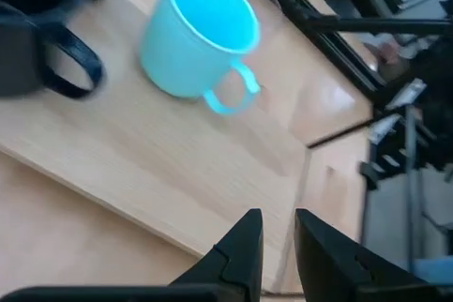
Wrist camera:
the bright blue mug at (213, 24) side relative to gripper (left/right): Left
the dark mug at (7, 31) side relative to gripper (left/right): Left
the handle at (252, 88) side relative to gripper (left/right): Left
fingertip plane to the handle at (252, 88): 17.5 centimetres
fingertips to the bright blue mug at (213, 24) along approach axis: 22.5 centimetres
